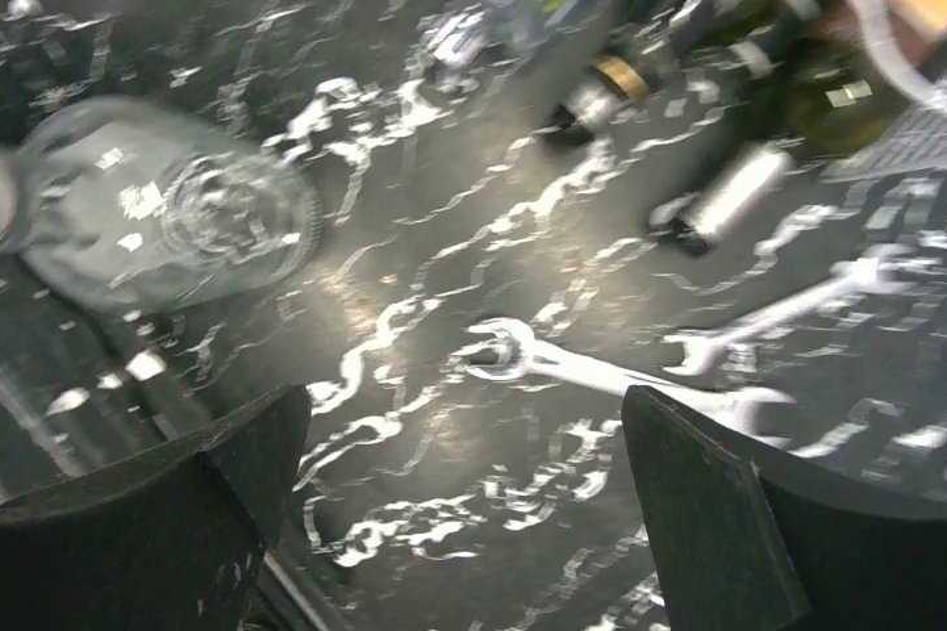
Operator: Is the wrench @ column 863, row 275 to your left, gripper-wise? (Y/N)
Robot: N
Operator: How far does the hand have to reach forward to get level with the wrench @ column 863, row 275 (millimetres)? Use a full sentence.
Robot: Along the gripper's pointing direction, the wrench @ column 863, row 275 lies ahead of the fingertips by 181 millimetres.
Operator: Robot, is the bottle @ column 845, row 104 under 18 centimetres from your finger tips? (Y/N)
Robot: N
